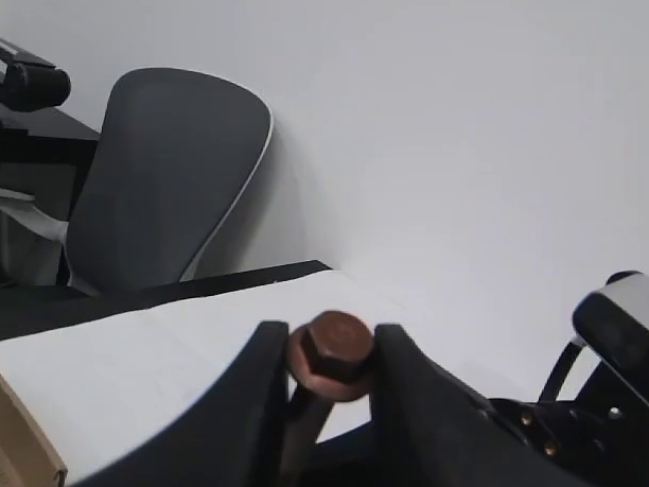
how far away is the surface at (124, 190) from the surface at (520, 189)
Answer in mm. 769 mm
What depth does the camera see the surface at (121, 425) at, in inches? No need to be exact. 18 in
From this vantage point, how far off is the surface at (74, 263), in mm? 1197 mm
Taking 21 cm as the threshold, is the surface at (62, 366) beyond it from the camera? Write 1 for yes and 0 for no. 1
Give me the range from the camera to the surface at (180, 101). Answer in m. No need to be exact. 1.05 m
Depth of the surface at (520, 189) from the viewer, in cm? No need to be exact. 74 cm
